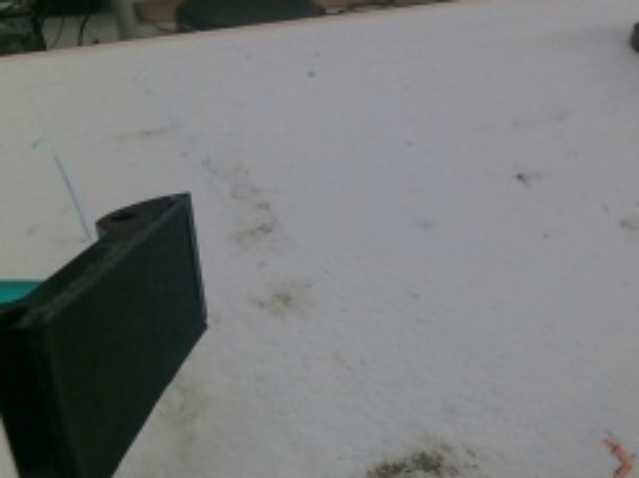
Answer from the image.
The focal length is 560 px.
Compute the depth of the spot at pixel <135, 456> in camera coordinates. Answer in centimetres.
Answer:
It's about 14.6 centimetres away.
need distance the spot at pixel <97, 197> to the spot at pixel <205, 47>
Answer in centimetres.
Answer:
They're about 17.6 centimetres apart.
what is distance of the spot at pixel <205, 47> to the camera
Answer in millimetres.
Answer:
Somewhere near 376 millimetres.
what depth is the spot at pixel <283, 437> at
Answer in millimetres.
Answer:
Around 147 millimetres.
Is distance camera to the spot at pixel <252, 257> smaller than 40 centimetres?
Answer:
yes
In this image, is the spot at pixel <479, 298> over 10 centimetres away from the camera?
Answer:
yes
